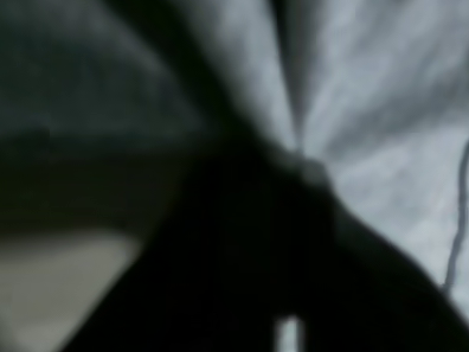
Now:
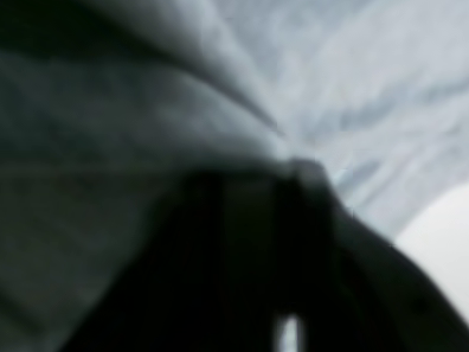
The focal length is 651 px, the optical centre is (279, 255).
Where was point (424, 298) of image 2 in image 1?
on the gripper
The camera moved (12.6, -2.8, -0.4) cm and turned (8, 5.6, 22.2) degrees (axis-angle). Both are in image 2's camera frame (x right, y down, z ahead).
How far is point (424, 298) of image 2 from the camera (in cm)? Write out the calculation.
Match in image 1: it moves with the camera, so can't triangulate
Depth ~ 8.2 cm
